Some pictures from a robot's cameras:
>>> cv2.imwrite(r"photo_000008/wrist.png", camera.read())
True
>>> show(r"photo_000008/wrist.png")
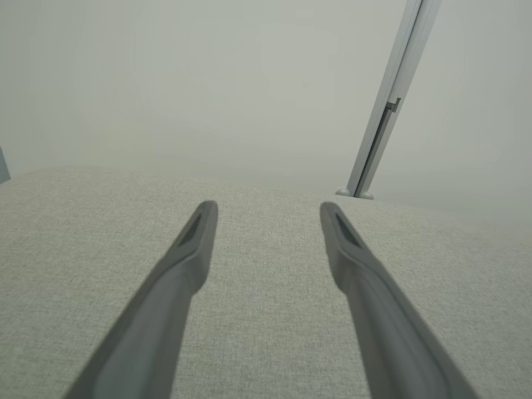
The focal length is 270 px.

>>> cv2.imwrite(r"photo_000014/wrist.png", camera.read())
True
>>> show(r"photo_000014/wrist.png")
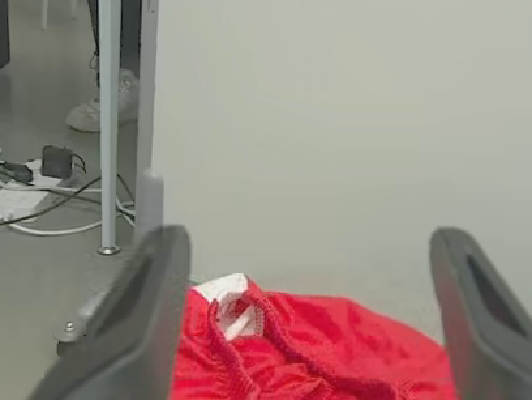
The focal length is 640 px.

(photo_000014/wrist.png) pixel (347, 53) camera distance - 31.1 inches
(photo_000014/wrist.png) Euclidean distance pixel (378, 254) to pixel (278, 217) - 6.3 inches
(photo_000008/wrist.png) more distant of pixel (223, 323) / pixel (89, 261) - pixel (89, 261)
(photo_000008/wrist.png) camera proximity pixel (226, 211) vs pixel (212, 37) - pixel (226, 211)
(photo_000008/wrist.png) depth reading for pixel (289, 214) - 14.7 inches
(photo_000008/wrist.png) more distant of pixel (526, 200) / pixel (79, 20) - pixel (526, 200)
